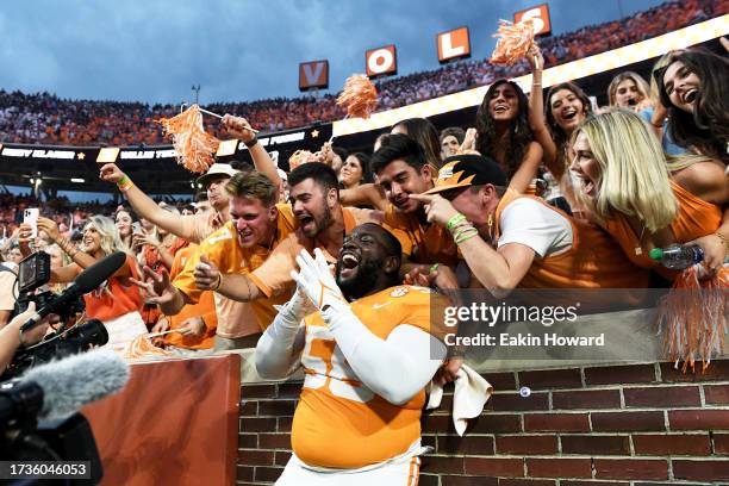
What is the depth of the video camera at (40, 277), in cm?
206.2
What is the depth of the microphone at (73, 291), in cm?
177.4
